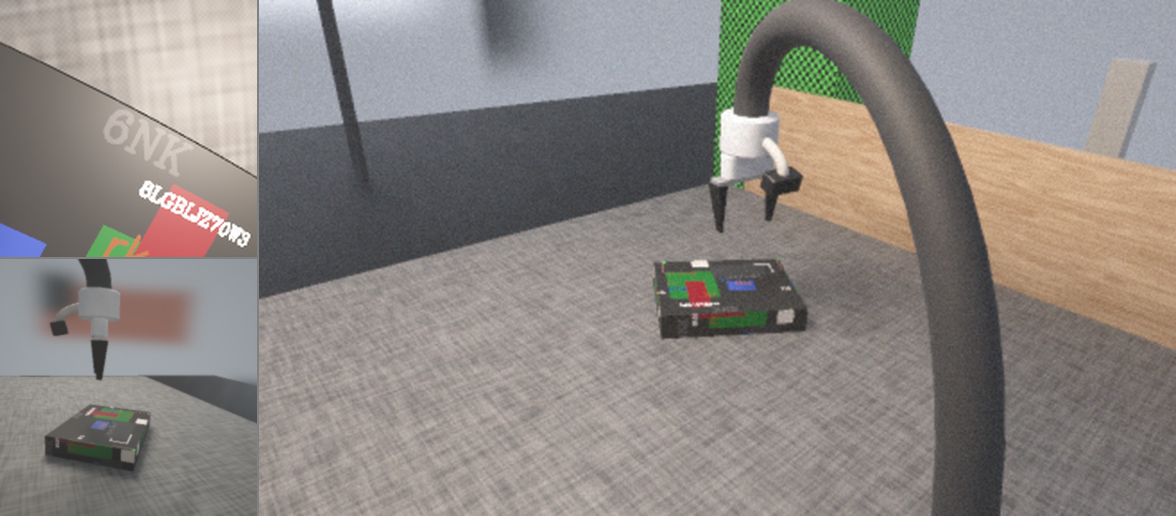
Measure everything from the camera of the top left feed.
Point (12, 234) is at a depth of 175mm.
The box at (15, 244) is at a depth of 176mm.
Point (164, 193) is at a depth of 186mm.
